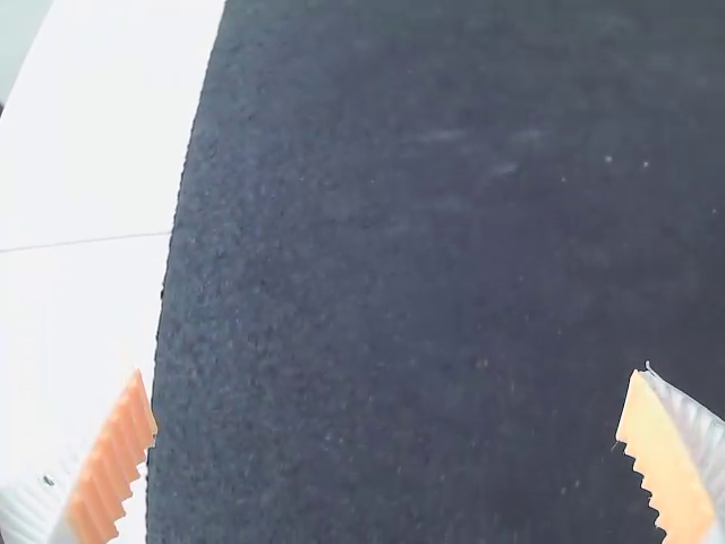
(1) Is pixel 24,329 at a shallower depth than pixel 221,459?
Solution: no
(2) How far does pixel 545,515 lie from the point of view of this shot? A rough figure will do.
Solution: Somewhere near 30 cm.
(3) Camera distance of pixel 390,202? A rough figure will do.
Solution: 38 cm.
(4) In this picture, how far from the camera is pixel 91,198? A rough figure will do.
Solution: It's roughly 43 cm from the lens.
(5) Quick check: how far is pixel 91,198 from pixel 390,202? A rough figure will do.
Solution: 24 cm or so.
